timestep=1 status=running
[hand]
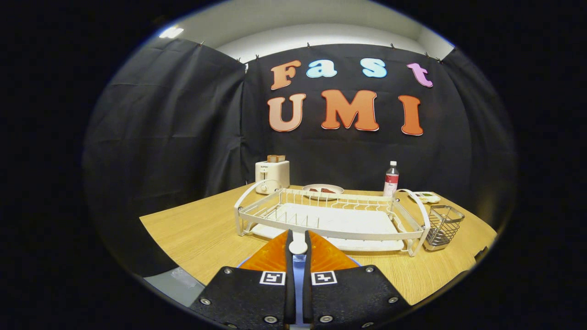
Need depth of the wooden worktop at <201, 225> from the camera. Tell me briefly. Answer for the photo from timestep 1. About 351 millimetres from the camera.
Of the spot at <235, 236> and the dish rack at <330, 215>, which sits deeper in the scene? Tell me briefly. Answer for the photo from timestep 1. The dish rack at <330, 215>, I'd say.
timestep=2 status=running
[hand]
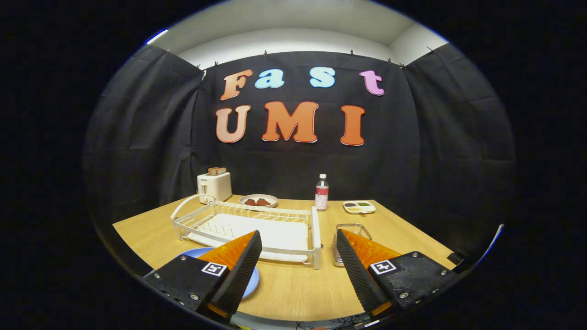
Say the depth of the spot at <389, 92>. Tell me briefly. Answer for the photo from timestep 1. Its depth is about 689 millimetres.
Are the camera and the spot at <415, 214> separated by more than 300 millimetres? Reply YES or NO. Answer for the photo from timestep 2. YES
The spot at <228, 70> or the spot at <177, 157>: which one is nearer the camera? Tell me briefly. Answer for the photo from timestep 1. That would be the spot at <177, 157>.
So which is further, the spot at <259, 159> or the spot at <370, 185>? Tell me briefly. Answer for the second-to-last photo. The spot at <259, 159> is deeper.
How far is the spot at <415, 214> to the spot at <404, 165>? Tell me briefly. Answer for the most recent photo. Straight line: 420 millimetres.
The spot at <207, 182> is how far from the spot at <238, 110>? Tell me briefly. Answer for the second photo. They're about 633 millimetres apart.
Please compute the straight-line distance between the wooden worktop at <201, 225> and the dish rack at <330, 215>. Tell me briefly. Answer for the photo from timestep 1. Estimated: 396 millimetres.
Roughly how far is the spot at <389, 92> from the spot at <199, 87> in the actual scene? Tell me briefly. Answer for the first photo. Approximately 1282 millimetres.
